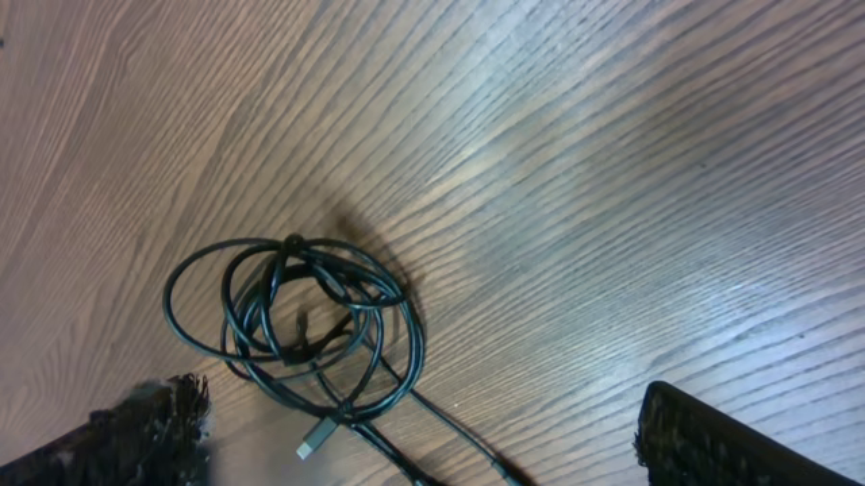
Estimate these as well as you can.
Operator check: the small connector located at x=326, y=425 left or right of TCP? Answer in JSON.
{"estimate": "left"}
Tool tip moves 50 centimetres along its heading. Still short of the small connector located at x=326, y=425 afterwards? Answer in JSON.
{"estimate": false}
